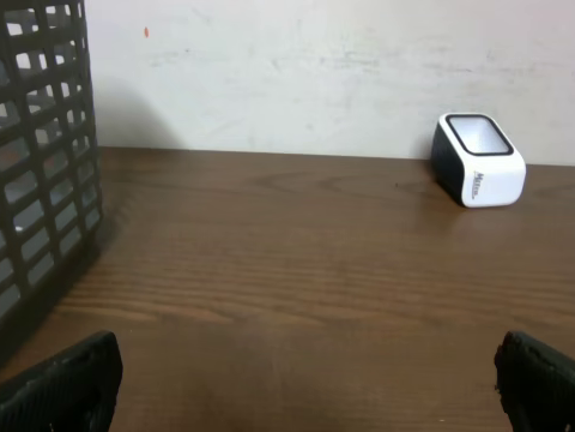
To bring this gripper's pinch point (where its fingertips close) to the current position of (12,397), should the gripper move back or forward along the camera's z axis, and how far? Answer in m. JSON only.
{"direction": "back", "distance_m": 0.028}

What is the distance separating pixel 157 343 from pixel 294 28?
429 mm

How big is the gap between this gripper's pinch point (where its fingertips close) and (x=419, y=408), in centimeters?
20.9

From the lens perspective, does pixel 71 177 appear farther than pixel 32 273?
Yes

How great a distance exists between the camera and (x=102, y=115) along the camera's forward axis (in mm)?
600

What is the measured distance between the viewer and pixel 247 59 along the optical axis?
548mm

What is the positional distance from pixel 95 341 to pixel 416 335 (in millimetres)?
277

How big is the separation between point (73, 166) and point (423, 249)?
1.114 feet

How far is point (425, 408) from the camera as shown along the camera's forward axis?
0.259 metres

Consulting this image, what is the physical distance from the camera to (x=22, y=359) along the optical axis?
0.289 metres

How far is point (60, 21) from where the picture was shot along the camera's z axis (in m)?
0.279

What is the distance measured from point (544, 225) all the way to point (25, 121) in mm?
531

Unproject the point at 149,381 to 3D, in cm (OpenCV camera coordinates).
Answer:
(-9.7, 11.6, 27.6)

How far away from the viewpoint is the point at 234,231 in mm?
435

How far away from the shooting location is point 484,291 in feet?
1.178

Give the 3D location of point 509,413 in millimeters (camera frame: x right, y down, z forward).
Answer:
(50, 45, 84)

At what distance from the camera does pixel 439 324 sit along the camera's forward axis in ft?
1.060

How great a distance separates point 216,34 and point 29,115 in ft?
1.112

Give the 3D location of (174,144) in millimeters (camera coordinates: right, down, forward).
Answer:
(-177, -112, 619)

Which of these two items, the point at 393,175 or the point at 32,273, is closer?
the point at 32,273

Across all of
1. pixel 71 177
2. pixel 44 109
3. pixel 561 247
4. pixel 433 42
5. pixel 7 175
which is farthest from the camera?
pixel 433 42

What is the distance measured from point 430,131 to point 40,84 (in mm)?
512

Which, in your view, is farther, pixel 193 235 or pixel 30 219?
pixel 193 235

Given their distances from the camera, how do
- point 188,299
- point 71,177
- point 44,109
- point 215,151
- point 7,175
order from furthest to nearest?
1. point 215,151
2. point 188,299
3. point 71,177
4. point 44,109
5. point 7,175

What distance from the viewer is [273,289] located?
0.356 metres

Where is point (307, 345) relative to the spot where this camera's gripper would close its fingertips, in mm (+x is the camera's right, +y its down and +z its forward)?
(12, 67, 208)

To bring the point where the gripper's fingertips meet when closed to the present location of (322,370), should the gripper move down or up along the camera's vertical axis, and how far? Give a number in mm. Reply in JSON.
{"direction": "down", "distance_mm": 79}
